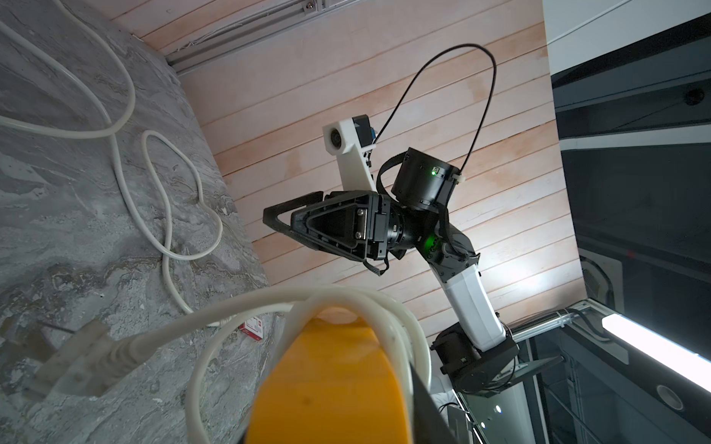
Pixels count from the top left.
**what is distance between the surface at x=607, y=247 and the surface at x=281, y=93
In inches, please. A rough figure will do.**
~105 inches

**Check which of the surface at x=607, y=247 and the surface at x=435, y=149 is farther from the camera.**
the surface at x=607, y=247

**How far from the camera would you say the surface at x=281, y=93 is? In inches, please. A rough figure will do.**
~26 inches

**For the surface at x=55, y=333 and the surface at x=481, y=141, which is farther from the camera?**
the surface at x=481, y=141

